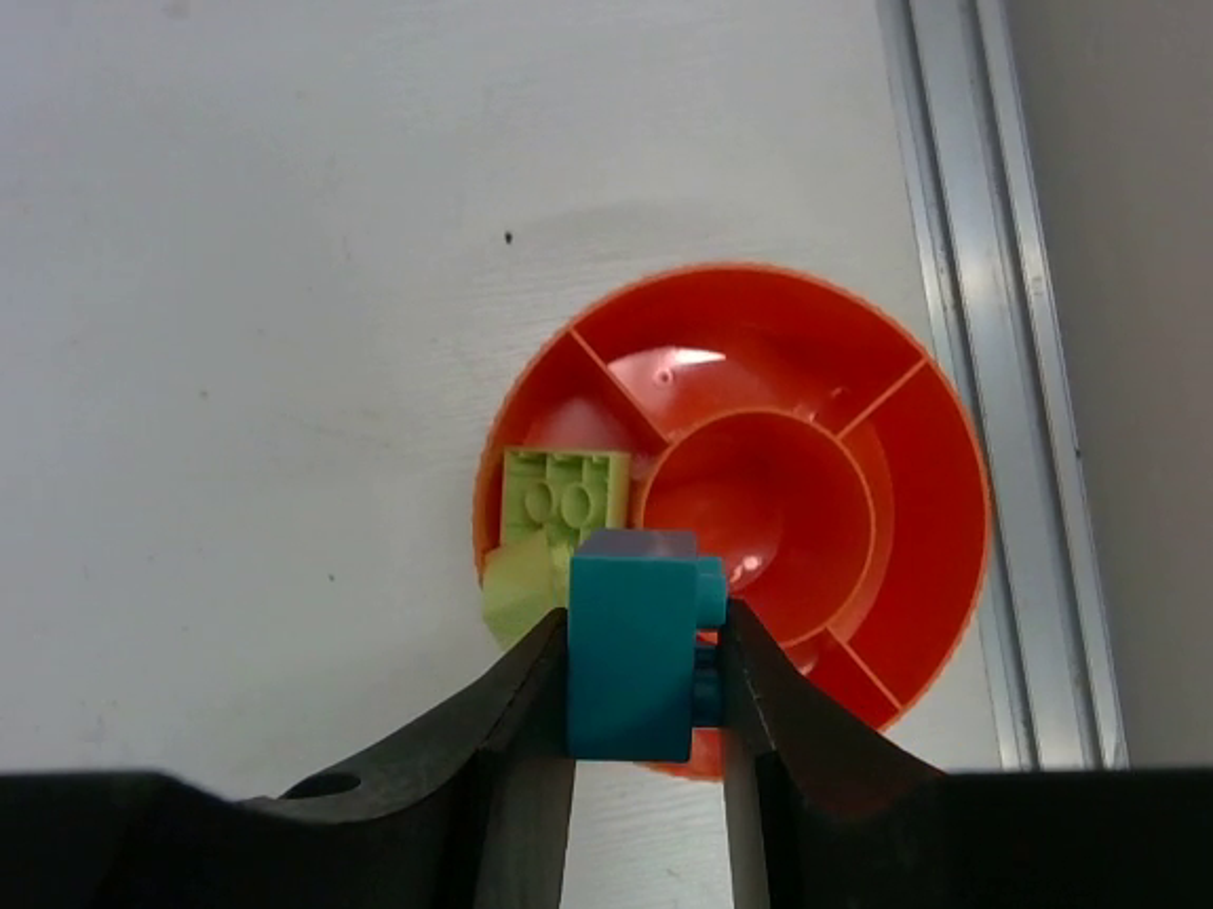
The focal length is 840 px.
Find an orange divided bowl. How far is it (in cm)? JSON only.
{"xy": [785, 420], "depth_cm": 21.8}
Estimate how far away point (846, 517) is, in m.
0.24
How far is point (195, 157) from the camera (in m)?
0.30
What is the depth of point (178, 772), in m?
0.31
